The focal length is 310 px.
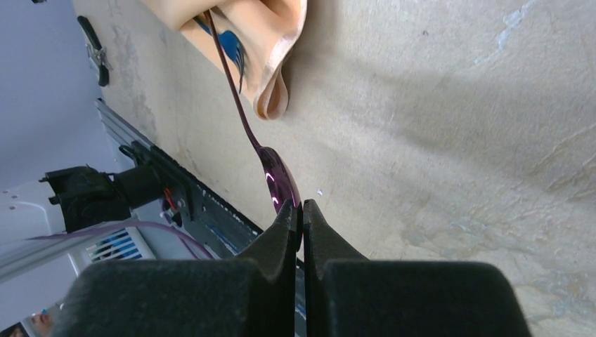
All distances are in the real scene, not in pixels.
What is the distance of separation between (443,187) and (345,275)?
158 millimetres

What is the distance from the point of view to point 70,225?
40.4 cm

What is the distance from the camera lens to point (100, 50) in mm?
497

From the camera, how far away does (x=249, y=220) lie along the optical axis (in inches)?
14.30

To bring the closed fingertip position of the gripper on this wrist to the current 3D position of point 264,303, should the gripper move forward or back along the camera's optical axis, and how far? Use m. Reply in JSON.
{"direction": "back", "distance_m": 0.105}

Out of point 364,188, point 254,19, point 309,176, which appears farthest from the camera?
point 309,176

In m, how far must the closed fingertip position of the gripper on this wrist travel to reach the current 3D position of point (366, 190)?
0.078

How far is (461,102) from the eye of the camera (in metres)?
0.148

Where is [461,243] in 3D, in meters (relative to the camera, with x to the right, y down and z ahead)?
(0.092, 0.041, 0.178)

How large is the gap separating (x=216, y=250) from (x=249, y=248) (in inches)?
15.69

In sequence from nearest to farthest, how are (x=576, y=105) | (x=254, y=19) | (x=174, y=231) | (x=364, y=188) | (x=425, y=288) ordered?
(x=425, y=288) < (x=576, y=105) < (x=254, y=19) < (x=364, y=188) < (x=174, y=231)

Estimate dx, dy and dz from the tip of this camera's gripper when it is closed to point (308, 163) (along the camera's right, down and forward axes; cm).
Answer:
(0.5, -2.3, 9.7)

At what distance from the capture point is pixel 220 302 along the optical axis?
0.102 ft

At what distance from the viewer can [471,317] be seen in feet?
0.098

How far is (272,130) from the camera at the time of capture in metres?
0.262

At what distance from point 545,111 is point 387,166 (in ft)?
0.280

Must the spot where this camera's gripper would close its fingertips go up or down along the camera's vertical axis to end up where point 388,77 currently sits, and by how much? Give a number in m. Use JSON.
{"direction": "up", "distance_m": 0.069}

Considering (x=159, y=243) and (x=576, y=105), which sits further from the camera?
(x=159, y=243)

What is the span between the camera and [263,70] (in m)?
0.199

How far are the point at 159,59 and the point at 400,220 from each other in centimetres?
33.6

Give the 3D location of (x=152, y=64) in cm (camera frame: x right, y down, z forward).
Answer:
(-19.1, -13.9, 38.4)

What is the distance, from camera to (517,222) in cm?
15.1

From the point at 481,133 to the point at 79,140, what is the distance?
0.780 metres

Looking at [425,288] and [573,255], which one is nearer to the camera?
[425,288]

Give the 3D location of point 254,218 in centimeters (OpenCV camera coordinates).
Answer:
(-5.7, 5.2, 35.1)

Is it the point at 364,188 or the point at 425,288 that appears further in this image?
the point at 364,188

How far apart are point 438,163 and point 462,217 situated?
0.034 meters
